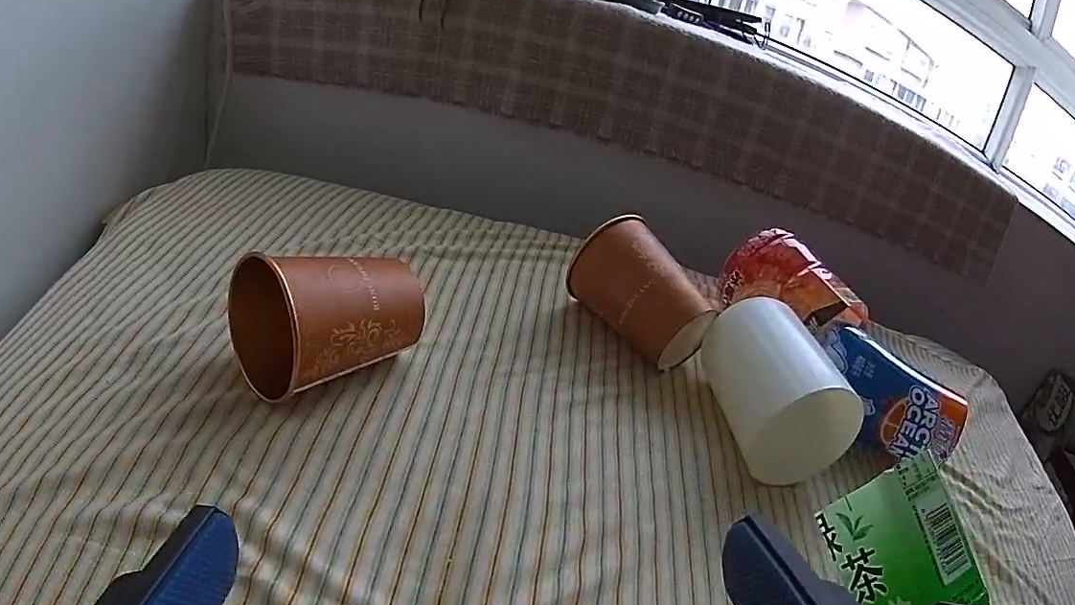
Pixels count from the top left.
1. If the white cup seen at (794, 414) were knocked directly away from the orange paper cup seen at (305, 319), would it slide toward the right or left edge of the picture? Format: JSON
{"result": "right"}
2. A sideways reach starts at the white cup seen at (794, 414) and ends at the orange paper cup seen at (305, 319). Which image direction is that, right or left? Format: JSON
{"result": "left"}
